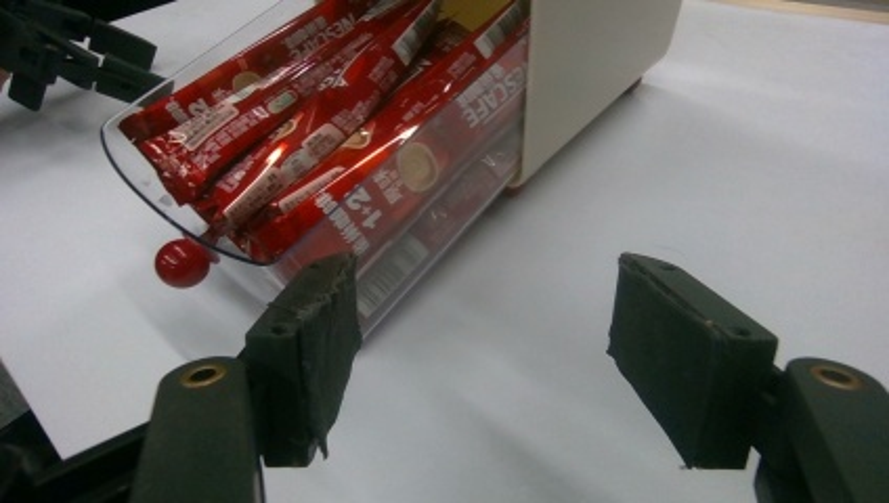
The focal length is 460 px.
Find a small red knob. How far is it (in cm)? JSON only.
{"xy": [183, 256], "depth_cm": 15.5}
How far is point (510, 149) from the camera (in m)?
0.179
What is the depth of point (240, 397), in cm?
6.0
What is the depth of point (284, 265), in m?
0.119
